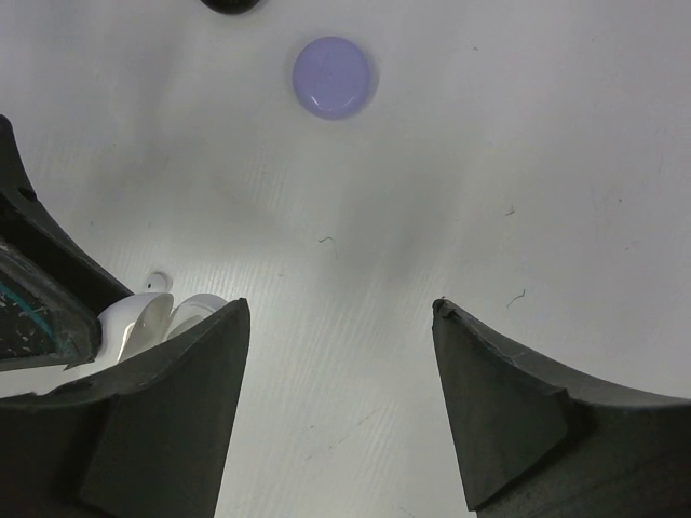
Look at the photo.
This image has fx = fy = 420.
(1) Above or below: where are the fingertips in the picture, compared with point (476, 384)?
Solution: Above
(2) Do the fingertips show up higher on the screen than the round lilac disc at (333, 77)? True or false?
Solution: False
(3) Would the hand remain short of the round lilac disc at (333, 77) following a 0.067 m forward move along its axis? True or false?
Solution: True
